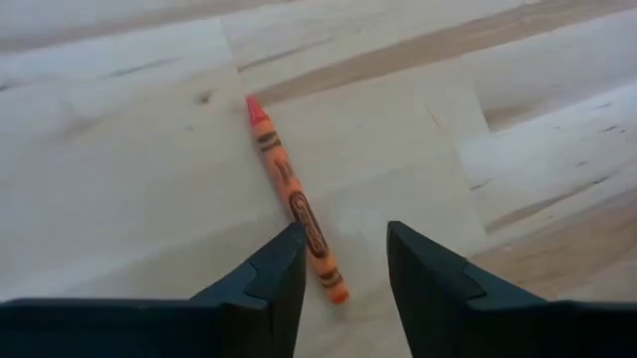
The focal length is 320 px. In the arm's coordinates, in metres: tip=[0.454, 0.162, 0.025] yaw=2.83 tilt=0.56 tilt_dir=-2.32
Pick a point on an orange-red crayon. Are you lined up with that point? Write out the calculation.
Orange-red crayon: pixel (286, 183)
Spot straight below the gripper: (327, 236)
Error right in the picture: about -0.018 m
Error up in the picture: about 0.021 m
Picture right, in the arm's axes = (cos(yaw), sin(yaw)) = (cos(2.83), sin(2.83)) = (-0.952, 0.307)
Picture up, in the arm's axes = (-sin(yaw), cos(yaw)) = (-0.307, -0.952)
Move = error right * picture right + error up * picture up = -0.018 * (-0.952, 0.307) + 0.021 * (-0.307, -0.952) = (0.011, -0.026) m
New position = tip + move = (0.454, 0.162) + (0.011, -0.026) = (0.465, 0.136) m
Distance to move = sqrt(0.011^2 + (-0.026)^2) = 0.028 m
Lined up (within 0.02 m)? 0.028 >= 0.02, so no
